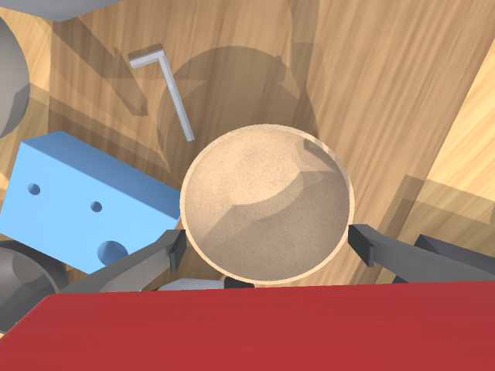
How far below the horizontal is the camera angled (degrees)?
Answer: 71
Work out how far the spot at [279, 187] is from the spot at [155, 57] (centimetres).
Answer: 12
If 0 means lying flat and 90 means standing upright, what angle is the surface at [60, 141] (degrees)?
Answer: 90
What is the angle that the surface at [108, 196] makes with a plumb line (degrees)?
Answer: 90
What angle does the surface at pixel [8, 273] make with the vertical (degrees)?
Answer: 51
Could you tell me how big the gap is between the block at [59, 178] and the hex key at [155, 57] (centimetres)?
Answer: 4
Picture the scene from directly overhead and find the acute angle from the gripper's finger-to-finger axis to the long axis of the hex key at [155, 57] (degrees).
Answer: 75
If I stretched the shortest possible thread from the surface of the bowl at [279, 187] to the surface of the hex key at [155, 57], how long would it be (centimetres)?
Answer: 2
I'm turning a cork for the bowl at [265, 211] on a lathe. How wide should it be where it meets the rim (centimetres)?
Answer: 10
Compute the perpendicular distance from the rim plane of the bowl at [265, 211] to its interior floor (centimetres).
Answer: 4
